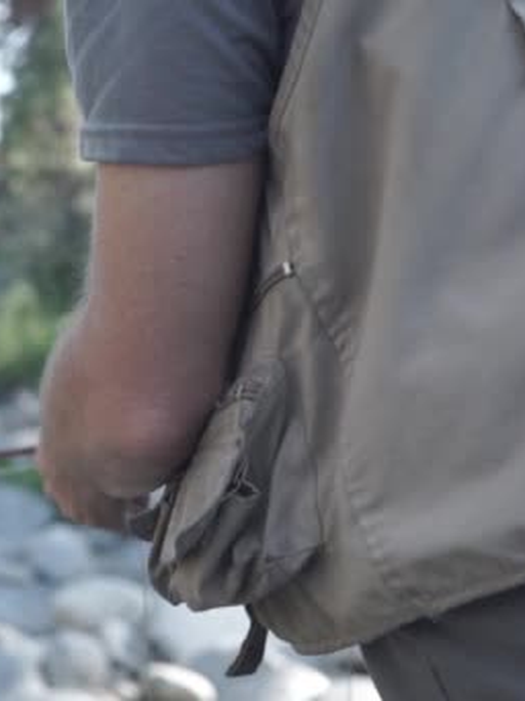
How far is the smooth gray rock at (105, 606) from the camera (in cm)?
638.7
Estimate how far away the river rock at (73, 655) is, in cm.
509.4
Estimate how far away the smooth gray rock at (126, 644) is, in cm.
531.1
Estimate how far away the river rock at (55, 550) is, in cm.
817.2
